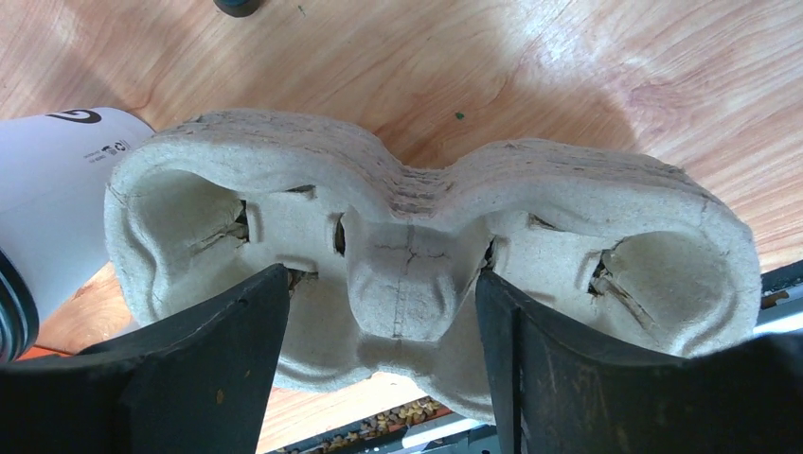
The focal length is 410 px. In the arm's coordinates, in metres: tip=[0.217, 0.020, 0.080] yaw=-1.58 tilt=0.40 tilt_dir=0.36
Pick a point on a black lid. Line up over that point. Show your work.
Black lid: pixel (24, 314)
Where the gripper would land: (381, 273)
Error right in the picture ≈ -0.114 m
Error up in the picture ≈ -0.001 m
Picture right, in the arm's axes = (cos(yaw), sin(yaw)) = (cos(-1.58), sin(-1.58)) = (-0.009, -1.000)
Picture up, in the arm's axes = (-sin(yaw), cos(yaw)) = (1.000, -0.009)
Move = error right × picture right + error up × picture up = -0.114 × (-0.009, -1.000) + (-0.001) × (1.000, -0.009) = (0.000, 0.114) m
Goal = tip + move = (0.217, 0.020) + (0.000, 0.114) = (0.217, 0.134) m
Length of the move = √(0.000² + 0.114²) = 0.114 m
Already lined up (within 0.02 m)? 0.114 ≥ 0.02, so no
